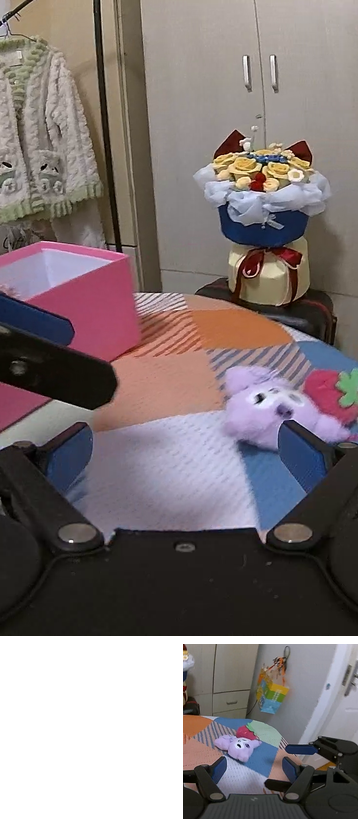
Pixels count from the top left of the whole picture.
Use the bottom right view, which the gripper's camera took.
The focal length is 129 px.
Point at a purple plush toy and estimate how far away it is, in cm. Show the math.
Location: (237, 747)
Opposite edges: (214, 744), (252, 751)
Span in the image = √((252 - 214)² + (751 - 744)²) = 39 px
True span ≈ 10.1 cm
Distance from the camera = focal length × true span / span in the image = 129 × 10.1 / 39 = 33.4 cm
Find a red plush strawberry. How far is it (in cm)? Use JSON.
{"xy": [245, 731], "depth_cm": 36.6}
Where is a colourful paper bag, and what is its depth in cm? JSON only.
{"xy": [272, 696], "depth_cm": 70.5}
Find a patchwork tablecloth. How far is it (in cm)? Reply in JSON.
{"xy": [196, 746], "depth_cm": 32.5}
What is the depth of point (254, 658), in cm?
93.4
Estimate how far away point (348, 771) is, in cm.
12.9
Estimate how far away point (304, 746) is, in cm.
20.7
